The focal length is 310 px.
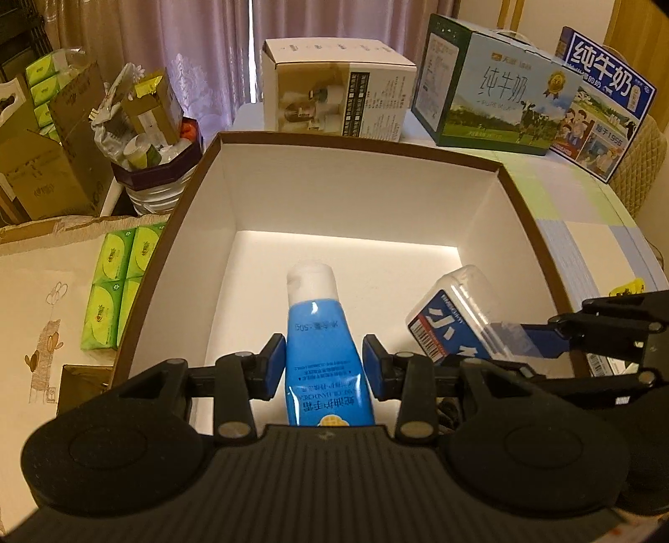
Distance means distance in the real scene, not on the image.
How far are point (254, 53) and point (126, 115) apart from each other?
2.091ft

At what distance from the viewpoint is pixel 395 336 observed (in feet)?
0.844

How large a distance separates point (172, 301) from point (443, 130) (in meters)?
0.435

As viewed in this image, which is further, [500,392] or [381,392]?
[381,392]

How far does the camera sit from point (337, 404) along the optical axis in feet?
0.382

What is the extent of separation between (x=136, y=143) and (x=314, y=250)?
708mm

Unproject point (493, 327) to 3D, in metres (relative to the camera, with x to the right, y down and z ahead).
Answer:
(0.085, 0.032, 0.140)

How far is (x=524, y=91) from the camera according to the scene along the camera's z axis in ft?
1.197

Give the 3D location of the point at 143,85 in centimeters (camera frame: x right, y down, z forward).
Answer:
(-51.4, -50.0, 65.3)

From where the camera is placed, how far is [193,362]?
0.201 metres

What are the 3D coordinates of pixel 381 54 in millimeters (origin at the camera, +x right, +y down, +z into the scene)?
(73, -279, 342)

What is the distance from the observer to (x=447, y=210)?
0.911ft

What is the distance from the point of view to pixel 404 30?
3.314ft

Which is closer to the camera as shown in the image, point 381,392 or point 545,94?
point 381,392

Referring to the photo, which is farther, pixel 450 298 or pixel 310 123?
pixel 310 123

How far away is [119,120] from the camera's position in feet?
2.169

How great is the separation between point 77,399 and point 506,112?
833 millimetres

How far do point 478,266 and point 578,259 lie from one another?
0.709 feet

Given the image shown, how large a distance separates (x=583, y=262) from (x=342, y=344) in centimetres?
40.7

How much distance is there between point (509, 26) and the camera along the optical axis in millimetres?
629

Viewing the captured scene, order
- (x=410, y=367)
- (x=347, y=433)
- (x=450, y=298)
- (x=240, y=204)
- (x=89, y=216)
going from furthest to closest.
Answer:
(x=89, y=216)
(x=240, y=204)
(x=450, y=298)
(x=410, y=367)
(x=347, y=433)

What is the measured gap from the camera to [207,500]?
0.039 metres

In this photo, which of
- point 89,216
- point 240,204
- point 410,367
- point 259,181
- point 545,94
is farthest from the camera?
point 89,216
